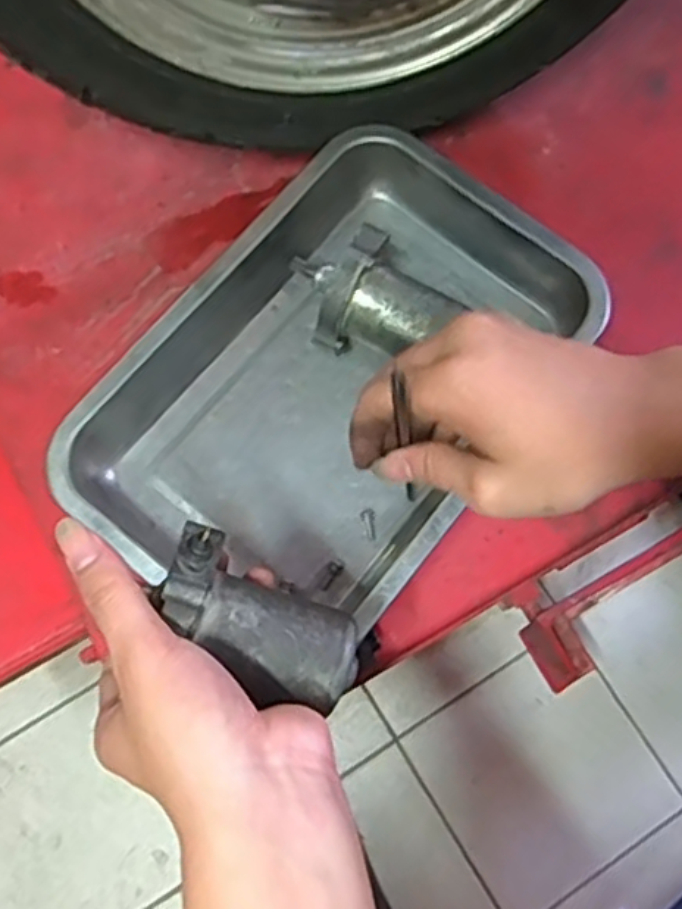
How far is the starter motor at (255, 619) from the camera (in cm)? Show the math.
Edges: (168, 571), (350, 690)
True size ≈ 9.3 cm
Size in the image = √((350 - 168)² + (690 - 571)²) = 217 px
Focal length ≈ 830 px
Depth = focal length × true size / size in the image = 830 × 9.3 / 217 = 35.6 cm
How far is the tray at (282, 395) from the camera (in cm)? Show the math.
Edges: (467, 175), (147, 584)
True size ≈ 31.7 cm
Size in the image = √((467 - 147)² + (584 - 175)²) = 519 px
Depth = focal length × true size / size in the image = 830 × 31.7 / 519 = 50.7 cm
